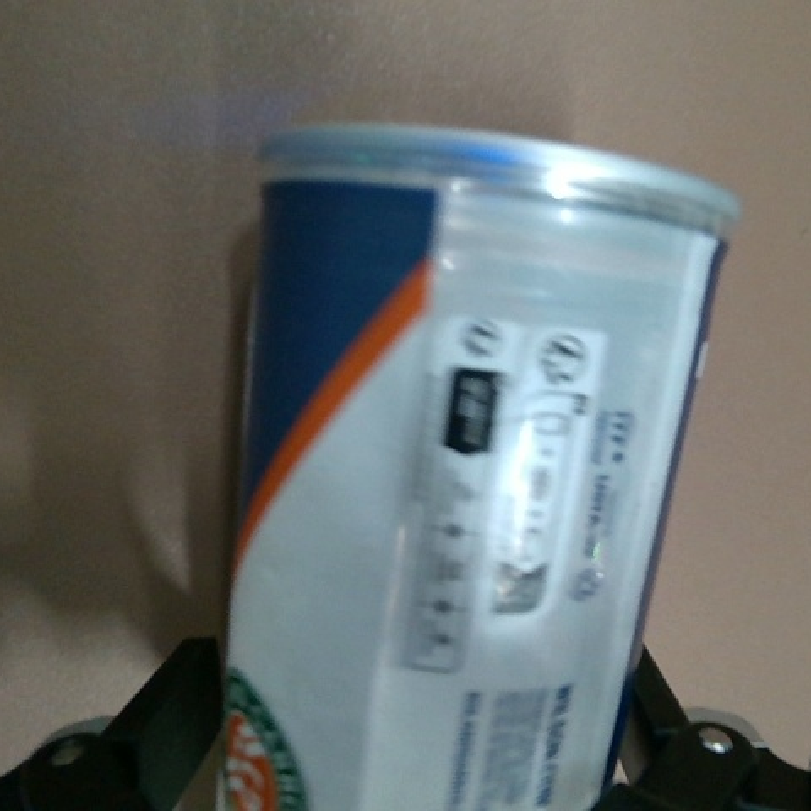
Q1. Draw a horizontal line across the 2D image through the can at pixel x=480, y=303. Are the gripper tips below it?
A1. yes

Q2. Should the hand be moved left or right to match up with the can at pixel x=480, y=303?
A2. right

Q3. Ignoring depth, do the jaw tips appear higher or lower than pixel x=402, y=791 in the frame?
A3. higher

